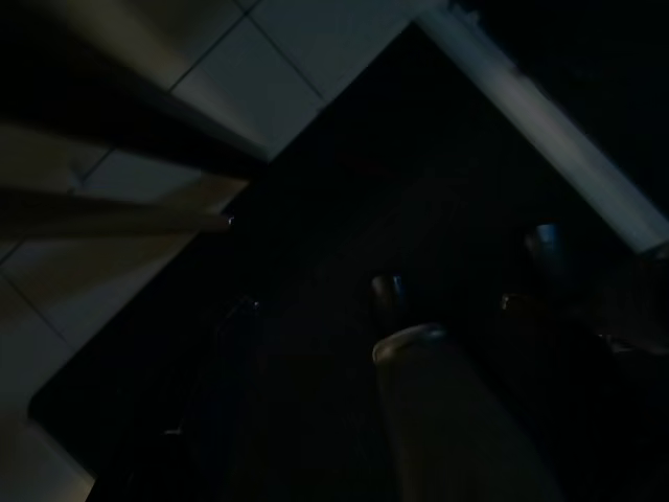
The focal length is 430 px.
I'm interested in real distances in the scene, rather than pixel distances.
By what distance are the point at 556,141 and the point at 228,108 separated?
499 millimetres

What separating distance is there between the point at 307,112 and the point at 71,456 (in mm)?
719

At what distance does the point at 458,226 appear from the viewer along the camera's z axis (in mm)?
645

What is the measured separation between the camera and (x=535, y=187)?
2.068 feet

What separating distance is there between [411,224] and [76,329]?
59.1 cm

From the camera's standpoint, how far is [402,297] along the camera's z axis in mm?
653

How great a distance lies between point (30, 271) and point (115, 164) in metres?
0.243

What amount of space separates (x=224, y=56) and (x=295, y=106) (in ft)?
0.452

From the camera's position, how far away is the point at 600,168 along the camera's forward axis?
619mm

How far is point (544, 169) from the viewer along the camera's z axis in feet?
2.057

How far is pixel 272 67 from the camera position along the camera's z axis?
2.151 feet

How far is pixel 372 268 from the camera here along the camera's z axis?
66.4 cm

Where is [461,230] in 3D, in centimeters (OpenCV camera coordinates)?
(18.5, -2.7, 64.5)

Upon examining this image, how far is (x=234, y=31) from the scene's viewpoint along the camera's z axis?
65.9 centimetres

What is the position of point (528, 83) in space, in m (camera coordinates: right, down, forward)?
(0.276, -0.241, 0.618)

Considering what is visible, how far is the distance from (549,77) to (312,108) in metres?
0.351

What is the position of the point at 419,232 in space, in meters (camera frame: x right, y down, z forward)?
(0.123, -0.024, 0.652)

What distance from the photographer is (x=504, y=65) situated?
2.032 ft
